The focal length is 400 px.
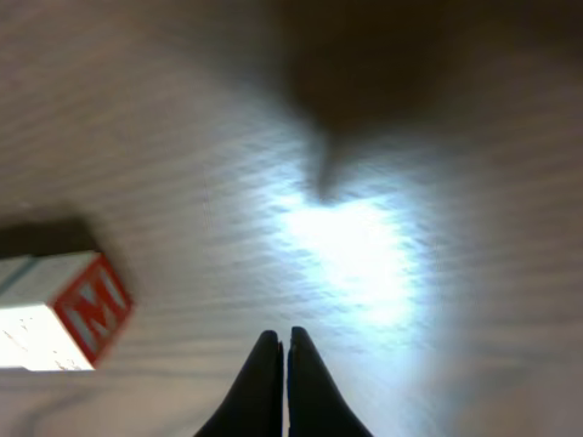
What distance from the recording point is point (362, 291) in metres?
0.131

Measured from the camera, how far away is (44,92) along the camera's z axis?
0.113m

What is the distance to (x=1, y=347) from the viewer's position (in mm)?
132

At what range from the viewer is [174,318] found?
154mm

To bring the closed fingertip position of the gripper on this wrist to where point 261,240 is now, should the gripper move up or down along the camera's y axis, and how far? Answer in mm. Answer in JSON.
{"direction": "up", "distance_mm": 27}

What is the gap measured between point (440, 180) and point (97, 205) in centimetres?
10.9

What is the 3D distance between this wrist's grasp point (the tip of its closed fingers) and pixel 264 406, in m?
0.033

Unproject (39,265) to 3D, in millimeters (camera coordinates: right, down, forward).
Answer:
(-93, 17, 141)

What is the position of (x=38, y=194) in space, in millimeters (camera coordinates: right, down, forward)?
(-89, -8, 134)

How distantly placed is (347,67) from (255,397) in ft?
0.249

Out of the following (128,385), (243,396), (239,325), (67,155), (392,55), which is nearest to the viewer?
(243,396)

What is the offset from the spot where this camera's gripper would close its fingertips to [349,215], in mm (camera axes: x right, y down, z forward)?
(21, -35, 22)

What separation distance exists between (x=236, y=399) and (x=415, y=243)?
2.93 inches

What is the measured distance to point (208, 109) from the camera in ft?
0.353

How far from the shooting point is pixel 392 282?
127 mm

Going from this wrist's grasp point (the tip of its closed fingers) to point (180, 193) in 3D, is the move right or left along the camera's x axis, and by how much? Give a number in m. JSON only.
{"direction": "left", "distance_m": 0.031}

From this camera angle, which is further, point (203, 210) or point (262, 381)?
point (203, 210)

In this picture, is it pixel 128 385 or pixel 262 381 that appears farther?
pixel 128 385

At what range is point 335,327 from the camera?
0.463 ft

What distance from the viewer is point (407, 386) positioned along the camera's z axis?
15.0 centimetres

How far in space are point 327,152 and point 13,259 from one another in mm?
132

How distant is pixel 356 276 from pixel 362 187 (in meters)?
0.032

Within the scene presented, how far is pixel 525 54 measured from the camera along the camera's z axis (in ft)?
0.291

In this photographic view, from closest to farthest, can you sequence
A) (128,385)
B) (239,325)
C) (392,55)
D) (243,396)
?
1. (243,396)
2. (392,55)
3. (239,325)
4. (128,385)

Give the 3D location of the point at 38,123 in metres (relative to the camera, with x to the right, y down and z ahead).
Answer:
(-0.079, -0.030, 0.119)

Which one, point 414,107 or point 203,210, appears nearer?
point 414,107

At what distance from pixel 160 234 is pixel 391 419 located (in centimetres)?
11.9
